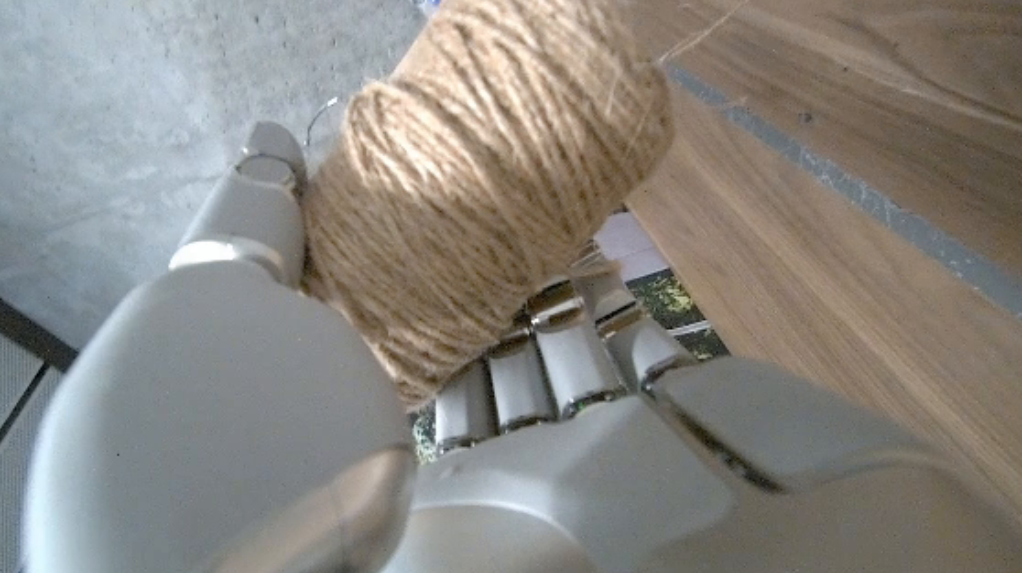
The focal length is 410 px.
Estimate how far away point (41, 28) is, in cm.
74.3
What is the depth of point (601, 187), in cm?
9.2
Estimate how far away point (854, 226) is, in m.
0.329
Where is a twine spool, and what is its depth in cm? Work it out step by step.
Position in the image: (500, 145)
Edges: (379, 83), (574, 258)
Apparent size = √((574 - 379)² + (258 - 83)²) = 262 px
Real size ≈ 5.8 cm
Distance = focal length × real size / apparent size = 410 × 5.8 / 262 = 9.1 cm
